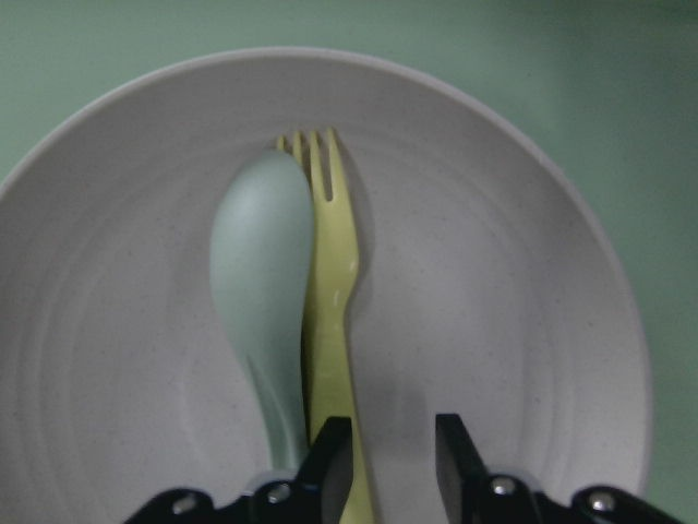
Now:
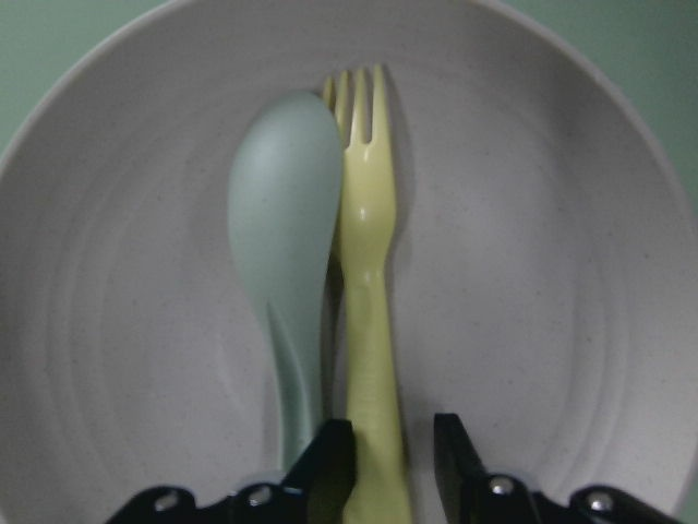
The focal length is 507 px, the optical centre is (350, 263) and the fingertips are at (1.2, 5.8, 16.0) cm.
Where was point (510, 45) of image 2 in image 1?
[460, 122]
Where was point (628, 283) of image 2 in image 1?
[574, 348]
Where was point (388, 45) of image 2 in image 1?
[349, 117]
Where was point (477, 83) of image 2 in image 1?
[433, 154]
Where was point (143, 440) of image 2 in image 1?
[109, 486]
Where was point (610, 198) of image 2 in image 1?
[558, 264]
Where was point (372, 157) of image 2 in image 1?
[333, 216]
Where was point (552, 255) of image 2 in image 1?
[504, 316]
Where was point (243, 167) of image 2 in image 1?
[224, 224]
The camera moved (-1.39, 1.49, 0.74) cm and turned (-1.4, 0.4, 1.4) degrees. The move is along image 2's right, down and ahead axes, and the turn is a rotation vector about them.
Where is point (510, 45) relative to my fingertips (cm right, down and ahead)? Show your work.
In image 1: (460, 122)
Lens distortion: small
Without the rotation = (460, 122) rotated by (1.4, -0.4, -1.4) degrees = (453, 106)
Parallax in y = 106 − 45 = 61 px
Pixels from centre = 106 − 263 = -157 px
Depth = (focal length × move down − pixels from centre × move ahead) ÷ parallax = (507 × 1.49 − (-157) × 0.74) ÷ 61 = (755.43 − (-116.18)) ÷ 61 = 871.61 ÷ 61 = 14.3 cm
Right of the camera = (x − centre x) × depth ÷ focal length = (510 − 350) × 14.3 ÷ 507 = 4.5 cm
Down from the camera = (y − centre y) × depth ÷ focal length = (45 − 263) × 14.3 ÷ 507 = -6.1 cm
Offset = (right, down, depth) − fingertips = (4.5, -6.1, 14.3) − (1.2, 5.8, 16.0) = (3.3, -11.9, -1.7) cm
Between the fingers? no
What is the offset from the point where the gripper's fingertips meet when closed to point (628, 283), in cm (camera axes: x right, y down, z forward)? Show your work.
In image 1: (574, 348)
Lens distortion: small
Without the rotation = (574, 348) rotated by (1.4, -0.4, -1.4) degrees = (571, 330)
Parallax in x = 571 − 628 = -57 px
Pixels from centre = 571 − 350 = 221 px
Depth = (focal length × move right − pixels from centre × move ahead) ÷ parallax = (507 × (-1.39) − 221 × 0.74) ÷ (-57) = (-704.73 − 163.54) ÷ (-57) = -868.27 ÷ (-57) = 15.2 cm
Right of the camera = (x − centre x) × depth ÷ focal length = (628 − 350) × 15.2 ÷ 507 = 8.3 cm
Down from the camera = (y − centre y) × depth ÷ focal length = (283 − 263) × 15.2 ÷ 507 = 0.6 cm
Offset = (right, down, depth) − fingertips = (8.3, 0.6, 15.2) − (1.2, 5.8, 16.0) = (7.1, -5.2, -0.8) cm
Between the fingers? no
